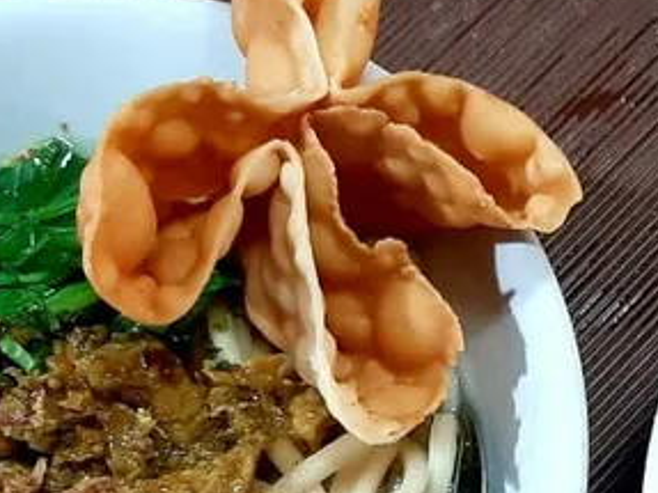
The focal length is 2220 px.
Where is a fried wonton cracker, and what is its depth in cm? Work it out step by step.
Pixel: (349, 308)
Endpoints: (280, 173), (418, 423)
Span in pixels = √((418 - 280)² + (423 - 173)²) = 286 px
Actual span ≈ 4.5 cm
Distance = focal length · actual span / span in pixels = 2220 · 4.5 / 286 = 34.9 cm
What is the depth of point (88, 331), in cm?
36.5
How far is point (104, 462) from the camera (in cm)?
36.2
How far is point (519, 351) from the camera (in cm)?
36.1
